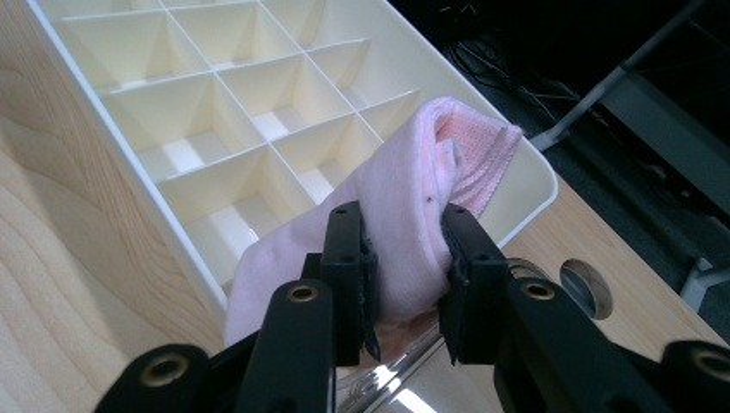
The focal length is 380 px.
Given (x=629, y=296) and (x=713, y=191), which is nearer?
(x=629, y=296)

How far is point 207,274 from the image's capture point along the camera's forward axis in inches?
4.16

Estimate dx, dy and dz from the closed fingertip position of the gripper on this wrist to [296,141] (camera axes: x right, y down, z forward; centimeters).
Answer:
(-4.8, -4.3, 10.3)

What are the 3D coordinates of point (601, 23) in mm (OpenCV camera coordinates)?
(900, -695, 1409)

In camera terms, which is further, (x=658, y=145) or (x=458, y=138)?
(x=658, y=145)

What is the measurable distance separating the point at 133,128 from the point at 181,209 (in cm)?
5.6

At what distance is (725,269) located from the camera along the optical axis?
1323mm

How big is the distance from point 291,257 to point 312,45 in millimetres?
245

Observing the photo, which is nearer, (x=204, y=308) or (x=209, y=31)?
(x=204, y=308)

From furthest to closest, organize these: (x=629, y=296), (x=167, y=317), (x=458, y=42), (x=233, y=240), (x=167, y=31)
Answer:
(x=458, y=42) > (x=629, y=296) > (x=167, y=31) > (x=233, y=240) > (x=167, y=317)

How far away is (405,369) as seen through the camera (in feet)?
0.68

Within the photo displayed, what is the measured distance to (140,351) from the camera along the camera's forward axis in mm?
172

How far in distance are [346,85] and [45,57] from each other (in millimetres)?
198

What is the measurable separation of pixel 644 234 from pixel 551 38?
0.79 metres

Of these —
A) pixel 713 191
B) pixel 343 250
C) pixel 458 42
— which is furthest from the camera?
pixel 458 42

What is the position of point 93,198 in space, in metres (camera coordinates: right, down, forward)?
(-0.146, -0.004, 0.201)

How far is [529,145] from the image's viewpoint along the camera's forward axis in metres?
0.22

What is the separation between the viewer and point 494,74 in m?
1.53

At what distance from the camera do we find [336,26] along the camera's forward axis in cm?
29.4

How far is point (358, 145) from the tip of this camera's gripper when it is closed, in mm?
136

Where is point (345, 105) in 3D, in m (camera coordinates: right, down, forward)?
(-0.012, -0.063, 0.236)

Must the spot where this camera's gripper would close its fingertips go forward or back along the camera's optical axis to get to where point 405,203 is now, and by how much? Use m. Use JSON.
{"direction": "back", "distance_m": 0.031}

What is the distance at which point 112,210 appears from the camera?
20.1 centimetres

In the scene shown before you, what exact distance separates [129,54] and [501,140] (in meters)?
0.24

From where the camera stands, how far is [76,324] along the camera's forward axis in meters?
0.17

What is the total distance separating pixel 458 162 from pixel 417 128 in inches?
0.55

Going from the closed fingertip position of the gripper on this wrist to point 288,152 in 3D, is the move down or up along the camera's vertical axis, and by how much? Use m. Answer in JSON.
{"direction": "up", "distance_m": 0.038}
